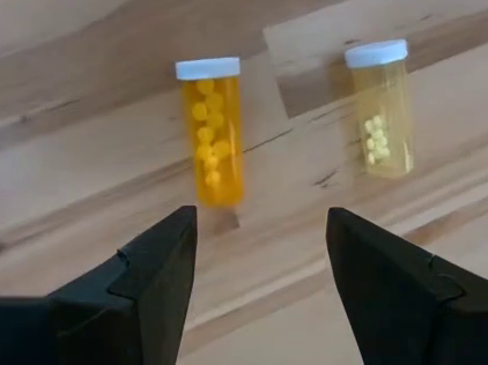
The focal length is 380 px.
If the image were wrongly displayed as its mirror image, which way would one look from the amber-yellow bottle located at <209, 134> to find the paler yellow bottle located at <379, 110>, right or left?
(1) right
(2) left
(2)
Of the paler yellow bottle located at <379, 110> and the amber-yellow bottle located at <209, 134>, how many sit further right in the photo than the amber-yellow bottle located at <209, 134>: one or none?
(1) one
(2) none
(1)
